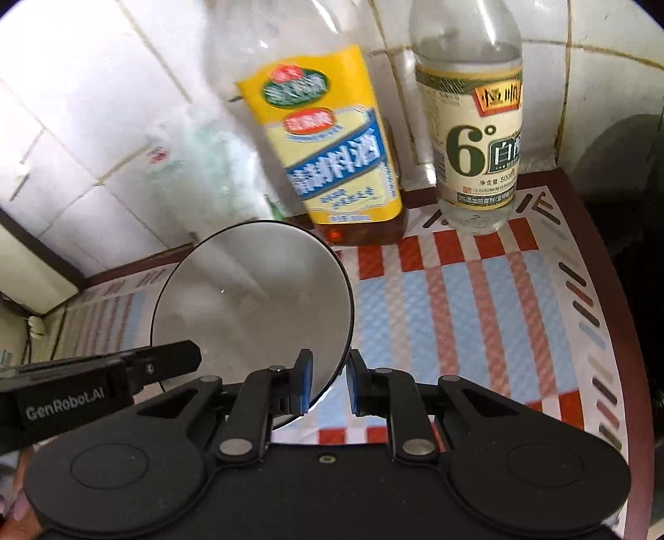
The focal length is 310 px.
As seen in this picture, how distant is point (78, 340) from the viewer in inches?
13.78

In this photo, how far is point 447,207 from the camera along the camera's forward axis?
0.712 feet

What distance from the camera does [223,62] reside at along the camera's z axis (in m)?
0.17

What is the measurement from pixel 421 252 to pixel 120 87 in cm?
27.9

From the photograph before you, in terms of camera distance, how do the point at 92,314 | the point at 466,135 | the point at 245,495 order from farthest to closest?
the point at 92,314 > the point at 466,135 > the point at 245,495

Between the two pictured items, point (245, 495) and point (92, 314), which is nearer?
point (245, 495)

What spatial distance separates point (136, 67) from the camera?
154 millimetres

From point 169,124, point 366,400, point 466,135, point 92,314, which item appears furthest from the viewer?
point 92,314

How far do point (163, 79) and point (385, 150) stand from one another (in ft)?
0.57

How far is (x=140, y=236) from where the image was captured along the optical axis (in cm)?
33.3

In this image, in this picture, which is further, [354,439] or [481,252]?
[481,252]

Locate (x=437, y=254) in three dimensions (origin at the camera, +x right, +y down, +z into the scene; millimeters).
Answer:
(86, -26, 227)

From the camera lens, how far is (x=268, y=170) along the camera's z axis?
23.2cm

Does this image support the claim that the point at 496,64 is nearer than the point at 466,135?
Yes

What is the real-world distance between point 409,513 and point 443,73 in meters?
0.18

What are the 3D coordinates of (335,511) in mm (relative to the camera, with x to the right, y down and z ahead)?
(2, 37, 41)

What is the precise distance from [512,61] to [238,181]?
0.683 feet

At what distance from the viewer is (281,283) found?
0.17m

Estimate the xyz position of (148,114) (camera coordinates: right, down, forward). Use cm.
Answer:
(-14.5, -14.3, 19.4)

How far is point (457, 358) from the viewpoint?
0.613 feet

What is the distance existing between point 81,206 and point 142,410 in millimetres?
346

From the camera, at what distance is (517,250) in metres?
0.20

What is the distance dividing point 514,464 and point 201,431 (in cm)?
7.3
